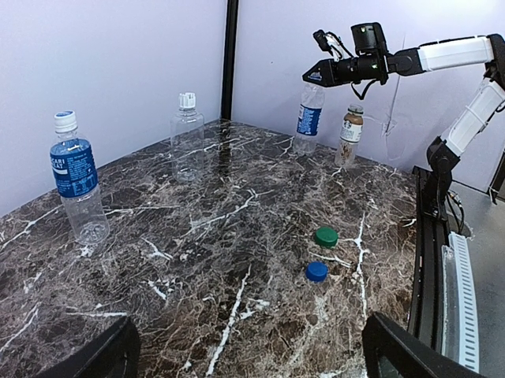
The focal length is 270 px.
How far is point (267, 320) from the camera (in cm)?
30.1
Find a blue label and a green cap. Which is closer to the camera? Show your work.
Blue label: at (74, 169), depth ≈ 30.8 cm
Green cap: at (325, 236), depth ≈ 42.9 cm
Compare the depths: 30.8 < 42.9
Closer: blue label
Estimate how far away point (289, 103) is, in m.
0.912
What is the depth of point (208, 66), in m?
0.885
